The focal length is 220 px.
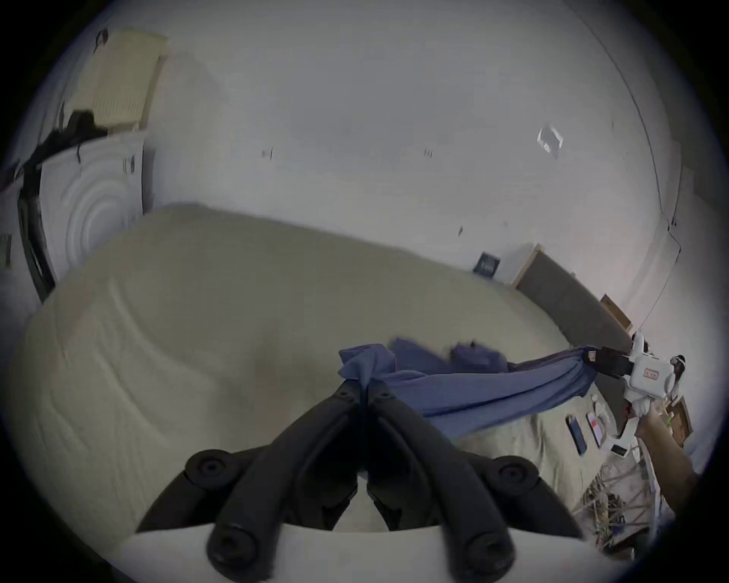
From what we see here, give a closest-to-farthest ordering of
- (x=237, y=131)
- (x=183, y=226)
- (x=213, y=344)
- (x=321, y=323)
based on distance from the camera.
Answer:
(x=213, y=344), (x=321, y=323), (x=183, y=226), (x=237, y=131)

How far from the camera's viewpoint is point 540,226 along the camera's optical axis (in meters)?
1.061

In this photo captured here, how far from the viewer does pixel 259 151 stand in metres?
0.691

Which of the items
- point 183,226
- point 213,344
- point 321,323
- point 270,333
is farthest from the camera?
point 183,226

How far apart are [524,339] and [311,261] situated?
826mm

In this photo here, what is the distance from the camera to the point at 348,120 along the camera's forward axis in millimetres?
675

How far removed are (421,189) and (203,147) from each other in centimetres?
100.3

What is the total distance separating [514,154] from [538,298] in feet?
2.711

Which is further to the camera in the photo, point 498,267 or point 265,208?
point 498,267

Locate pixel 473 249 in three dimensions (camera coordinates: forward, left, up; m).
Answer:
(1.112, -0.616, 0.242)

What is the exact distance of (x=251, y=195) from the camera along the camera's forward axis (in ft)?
2.608

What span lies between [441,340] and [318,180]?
2.502ft

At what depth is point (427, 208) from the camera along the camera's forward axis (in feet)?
3.093

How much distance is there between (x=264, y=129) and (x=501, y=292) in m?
1.398

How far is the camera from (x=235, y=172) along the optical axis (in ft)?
2.365

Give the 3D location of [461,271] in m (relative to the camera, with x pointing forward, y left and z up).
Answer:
(1.080, -0.517, 0.112)

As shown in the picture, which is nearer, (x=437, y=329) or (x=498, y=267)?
(x=437, y=329)

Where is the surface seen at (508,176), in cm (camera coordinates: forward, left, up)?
(86.4, -75.2, 61.0)

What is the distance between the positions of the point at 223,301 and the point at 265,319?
4.00 inches

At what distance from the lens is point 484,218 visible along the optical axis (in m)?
1.003

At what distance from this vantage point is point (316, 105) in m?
0.618

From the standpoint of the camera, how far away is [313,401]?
0.286m

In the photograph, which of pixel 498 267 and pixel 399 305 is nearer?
pixel 399 305
